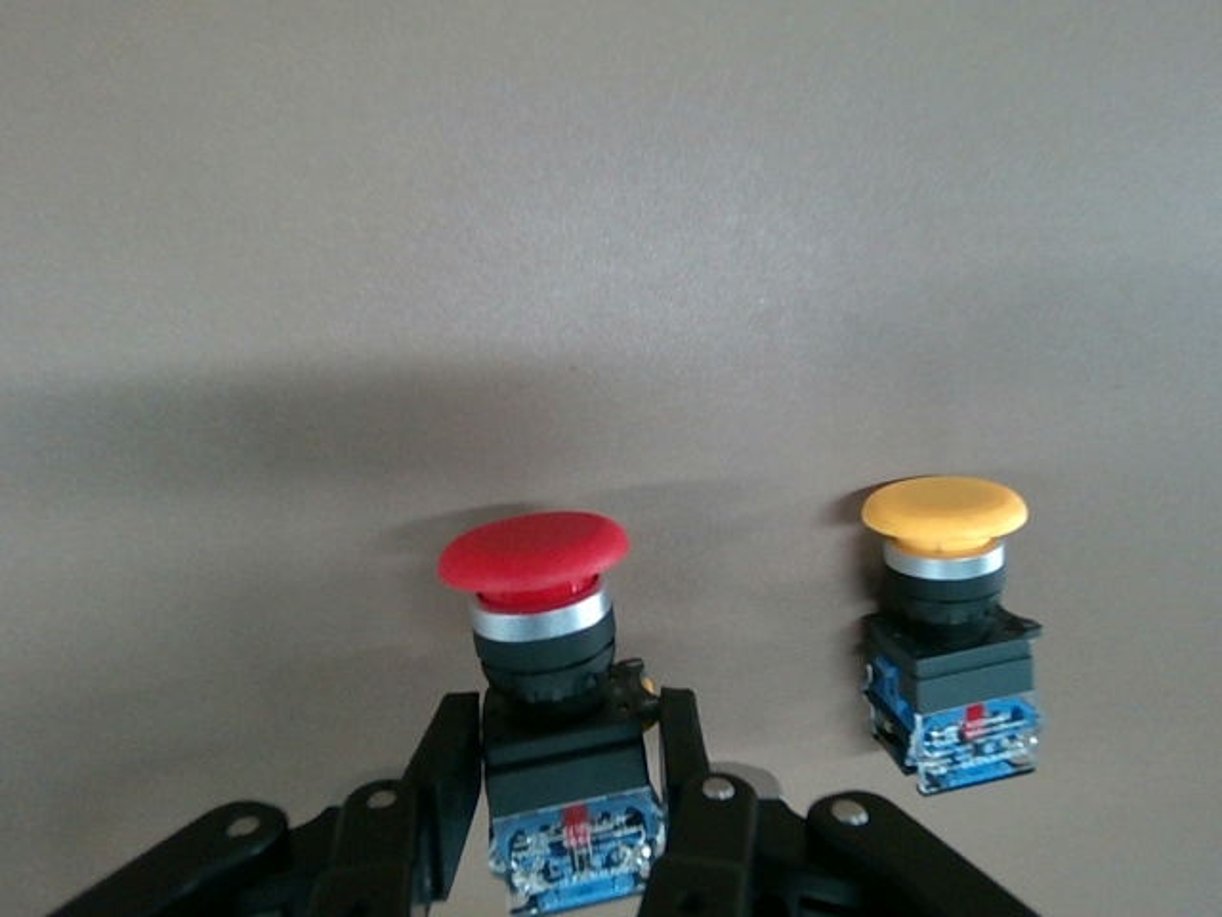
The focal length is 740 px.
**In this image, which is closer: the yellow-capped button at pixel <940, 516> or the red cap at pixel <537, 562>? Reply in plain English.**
Pretty sure it's the red cap.

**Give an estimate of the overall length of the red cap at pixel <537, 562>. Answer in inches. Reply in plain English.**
1.6in or so.

